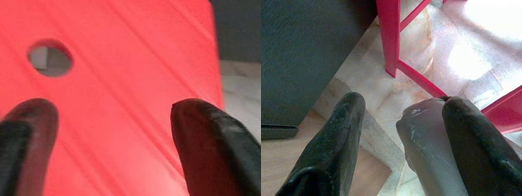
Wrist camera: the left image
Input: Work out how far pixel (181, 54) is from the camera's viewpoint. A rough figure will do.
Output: 23 centimeters
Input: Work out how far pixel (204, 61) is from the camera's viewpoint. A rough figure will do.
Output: 24 centimeters
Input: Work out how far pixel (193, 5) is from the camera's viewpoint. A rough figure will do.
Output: 26 centimeters
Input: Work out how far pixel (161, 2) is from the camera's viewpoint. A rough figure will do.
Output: 25 centimeters
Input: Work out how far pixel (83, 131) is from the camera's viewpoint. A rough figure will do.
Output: 17 centimeters
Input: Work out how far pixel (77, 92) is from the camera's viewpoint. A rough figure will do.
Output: 18 centimeters
